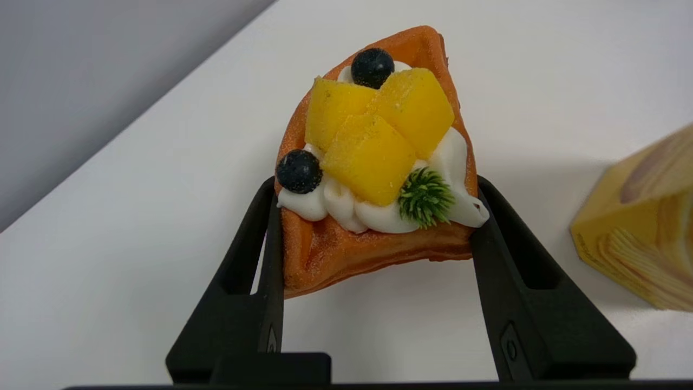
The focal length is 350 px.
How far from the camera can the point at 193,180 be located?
0.213 metres

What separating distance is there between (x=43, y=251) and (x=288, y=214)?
0.669 ft

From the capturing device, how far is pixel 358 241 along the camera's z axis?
0.342ft

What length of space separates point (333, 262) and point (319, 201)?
0.063 ft

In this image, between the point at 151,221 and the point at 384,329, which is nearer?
the point at 384,329

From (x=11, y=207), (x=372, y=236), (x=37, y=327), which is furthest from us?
(x=11, y=207)

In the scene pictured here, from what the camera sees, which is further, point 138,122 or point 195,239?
point 138,122

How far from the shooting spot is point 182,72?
238mm

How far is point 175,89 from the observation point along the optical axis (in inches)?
9.13

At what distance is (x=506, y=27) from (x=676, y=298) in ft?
0.543

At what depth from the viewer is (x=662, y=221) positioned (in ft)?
0.364

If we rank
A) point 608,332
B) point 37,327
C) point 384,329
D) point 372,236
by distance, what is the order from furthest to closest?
point 37,327 > point 384,329 > point 372,236 > point 608,332

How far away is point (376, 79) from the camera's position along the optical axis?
10.9cm

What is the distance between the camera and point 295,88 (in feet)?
0.722

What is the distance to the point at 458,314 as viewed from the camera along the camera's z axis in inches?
6.82

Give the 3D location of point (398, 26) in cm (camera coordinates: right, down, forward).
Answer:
(3.0, -11.0, 22.2)

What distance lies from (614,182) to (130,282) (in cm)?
25.5

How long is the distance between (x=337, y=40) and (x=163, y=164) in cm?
13.6

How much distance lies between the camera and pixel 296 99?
21.8 cm

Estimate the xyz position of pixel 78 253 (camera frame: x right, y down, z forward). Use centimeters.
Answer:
(-16.7, 3.3, 21.1)

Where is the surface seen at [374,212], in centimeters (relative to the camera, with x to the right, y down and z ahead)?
(0.6, 0.4, 9.6)

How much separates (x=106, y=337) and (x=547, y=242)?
244mm
